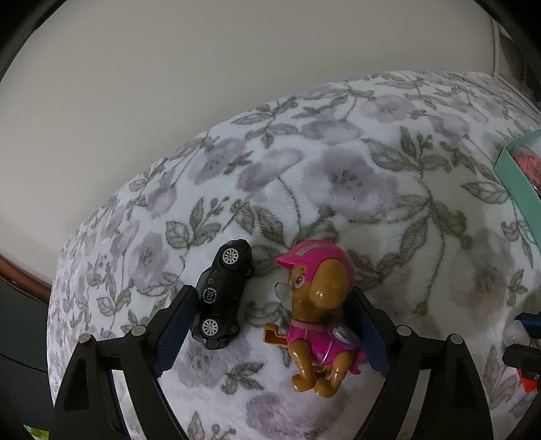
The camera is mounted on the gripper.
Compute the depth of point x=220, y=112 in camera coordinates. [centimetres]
27.6 cm.
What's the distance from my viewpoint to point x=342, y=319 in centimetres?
9.4 cm.
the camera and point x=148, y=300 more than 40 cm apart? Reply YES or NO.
NO.
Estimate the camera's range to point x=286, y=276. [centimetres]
13.5 cm.
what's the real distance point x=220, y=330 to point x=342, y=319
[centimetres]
6.7 cm.
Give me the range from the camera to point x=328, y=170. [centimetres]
16.0 cm.
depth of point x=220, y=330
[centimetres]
10.7 cm.
